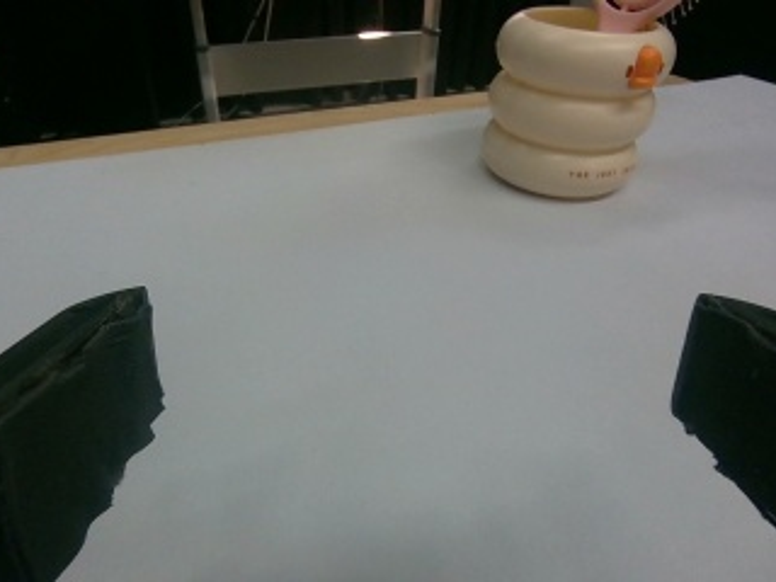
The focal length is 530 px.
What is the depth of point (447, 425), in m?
0.20
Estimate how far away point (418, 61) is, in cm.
176.6
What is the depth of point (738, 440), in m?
0.08
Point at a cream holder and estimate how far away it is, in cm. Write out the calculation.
Location: (571, 98)
Edges: (491, 86), (650, 119)
Size in the image = sqrt((650 - 491)^2 + (119 - 86)^2) = 162 px
Physical size: about 9.7 cm
Distance = focal length * physical size / size in the image = 530 * 9.7 / 162 = 31.7 cm
